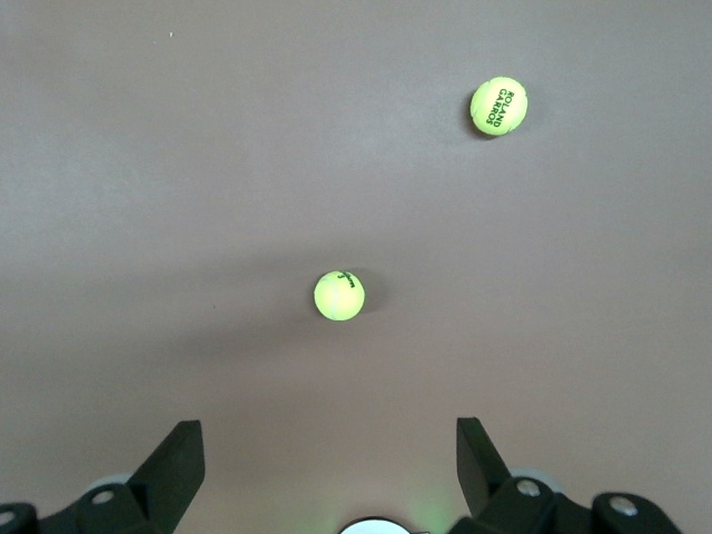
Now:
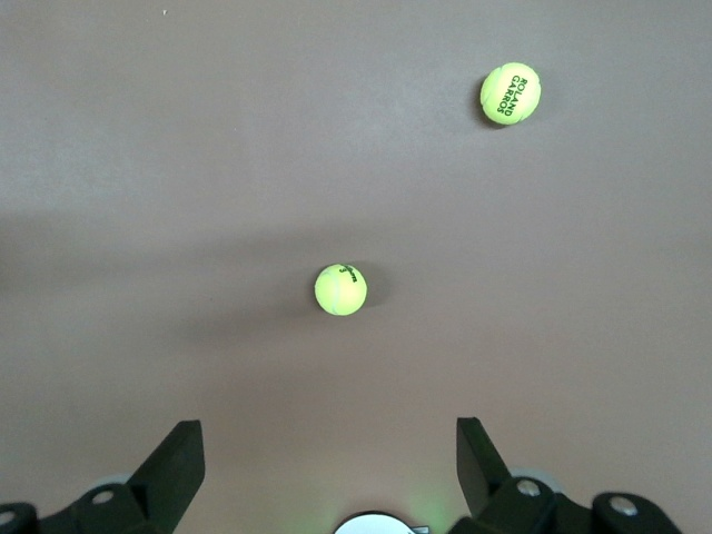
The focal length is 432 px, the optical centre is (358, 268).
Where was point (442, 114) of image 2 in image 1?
[434, 126]
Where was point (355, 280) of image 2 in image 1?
[353, 286]
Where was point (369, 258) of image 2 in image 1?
[367, 265]
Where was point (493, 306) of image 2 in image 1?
[488, 310]
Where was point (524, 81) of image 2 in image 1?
[511, 94]
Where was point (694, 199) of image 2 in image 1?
[679, 204]
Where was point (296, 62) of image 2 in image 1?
[295, 79]
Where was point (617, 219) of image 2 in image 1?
[606, 225]
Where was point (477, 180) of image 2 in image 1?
[470, 189]
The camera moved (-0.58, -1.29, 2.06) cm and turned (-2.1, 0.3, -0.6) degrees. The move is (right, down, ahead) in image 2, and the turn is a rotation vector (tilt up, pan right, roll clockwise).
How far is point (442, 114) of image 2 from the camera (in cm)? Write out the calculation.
Same point in image 1: (434, 126)
Lens distortion: small
Corrected for the turn = (434, 126) rotated by (2.1, -0.3, 0.6) degrees = (434, 109)
Parallax in x = 434 - 442 = -8 px, too small to triangulate
Estimated depth ≈ 55.2 cm
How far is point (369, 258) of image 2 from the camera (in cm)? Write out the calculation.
Same point in image 1: (367, 265)
Lens distortion: small
Corrected for the turn = (367, 265) rotated by (2.1, -0.3, 0.6) degrees = (365, 249)
Parallax in y = 249 - 258 = -9 px, too small to triangulate
Estimated depth ≈ 59.9 cm
